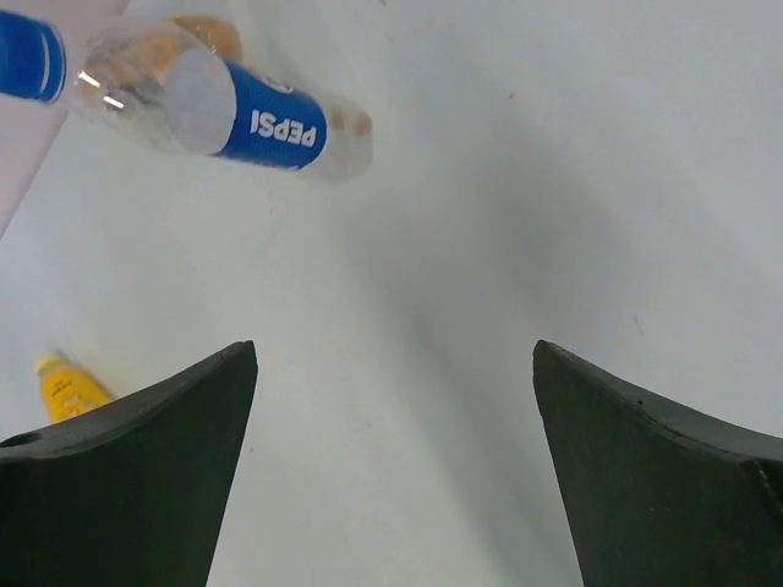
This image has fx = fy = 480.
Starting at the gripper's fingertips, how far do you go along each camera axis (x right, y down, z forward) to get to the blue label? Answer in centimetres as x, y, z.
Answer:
(-6.6, -11.1, 12.1)
